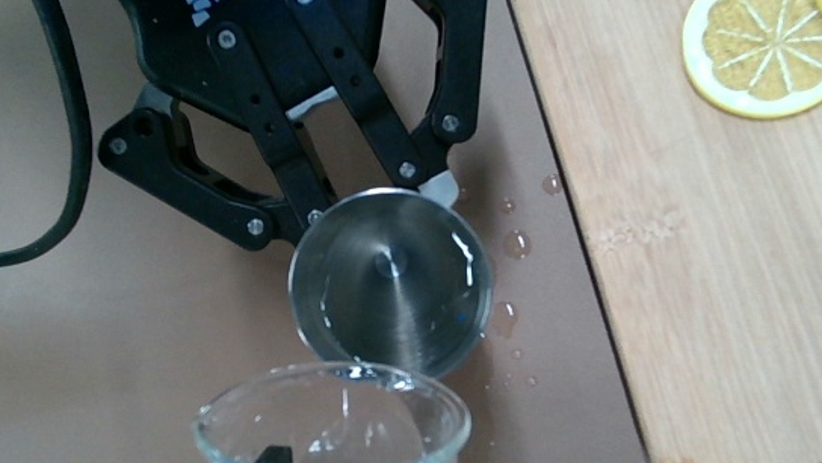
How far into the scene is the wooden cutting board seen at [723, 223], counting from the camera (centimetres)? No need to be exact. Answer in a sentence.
The camera is separated from the wooden cutting board seen at [723, 223] by 21cm.

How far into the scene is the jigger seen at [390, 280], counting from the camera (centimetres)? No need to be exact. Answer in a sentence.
The camera is separated from the jigger seen at [390, 280] by 15cm.

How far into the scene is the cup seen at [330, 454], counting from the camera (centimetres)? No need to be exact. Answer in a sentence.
The camera is separated from the cup seen at [330, 454] by 15cm.

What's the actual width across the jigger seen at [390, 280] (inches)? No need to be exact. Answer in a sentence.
The jigger seen at [390, 280] measures 2in across.

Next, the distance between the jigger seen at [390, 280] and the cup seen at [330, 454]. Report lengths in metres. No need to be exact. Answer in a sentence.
A string stretched from the jigger seen at [390, 280] to the cup seen at [330, 454] would measure 0.05m.

